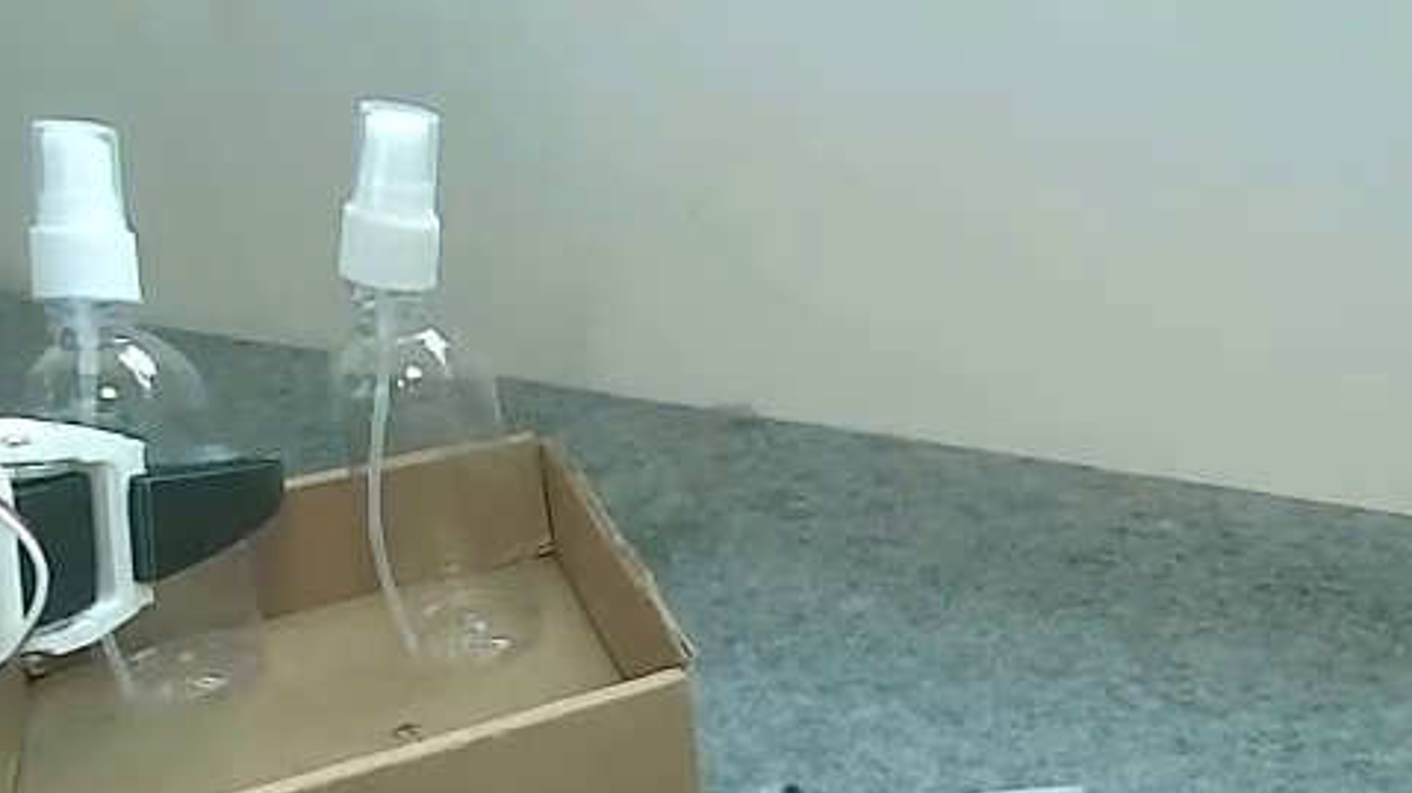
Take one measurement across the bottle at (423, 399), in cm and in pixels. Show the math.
True size ≈ 14.5 cm
Endpoints: (359, 127), (485, 661)
Size in the image = √((485 − 359)² + (661 − 127)²) = 549 px
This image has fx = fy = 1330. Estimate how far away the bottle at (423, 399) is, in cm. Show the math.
Depth = focal length × true size / size in the image = 1330 × 14.5 / 549 = 35.1 cm
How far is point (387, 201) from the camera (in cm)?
31.5
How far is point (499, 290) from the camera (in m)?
0.541
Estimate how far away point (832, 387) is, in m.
0.505
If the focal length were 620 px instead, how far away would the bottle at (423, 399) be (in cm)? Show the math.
Depth = focal length × true size / size in the image = 620 × 14.5 / 549 = 16.4 cm
